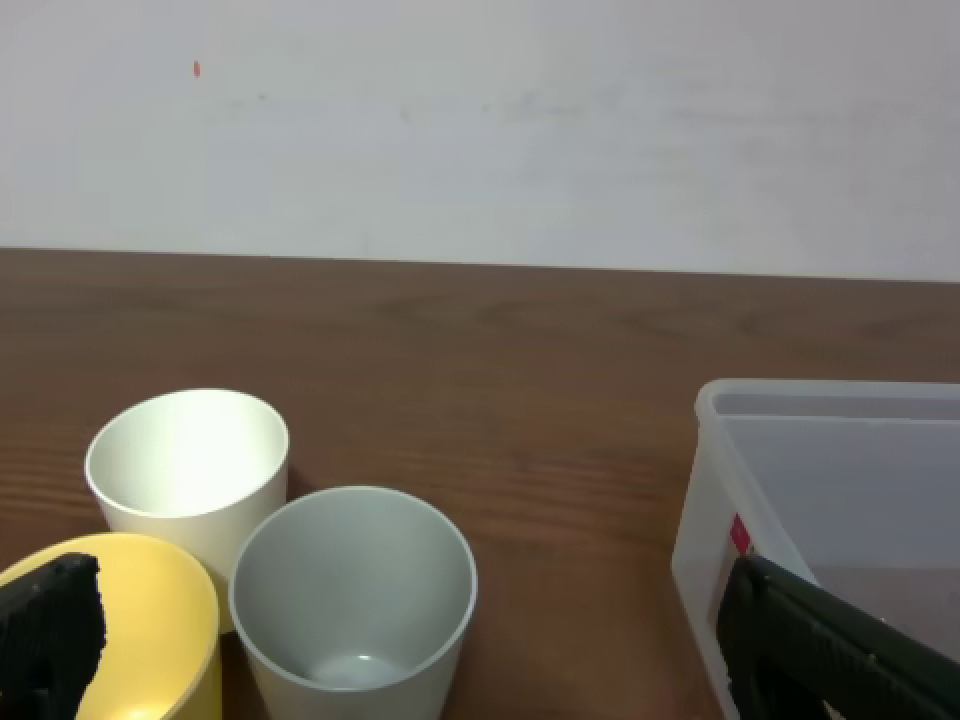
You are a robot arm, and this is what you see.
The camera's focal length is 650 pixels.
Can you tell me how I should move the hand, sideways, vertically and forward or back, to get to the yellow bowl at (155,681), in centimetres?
left 8.8 cm; down 13.3 cm; forward 8.6 cm
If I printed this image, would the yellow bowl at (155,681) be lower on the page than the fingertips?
yes
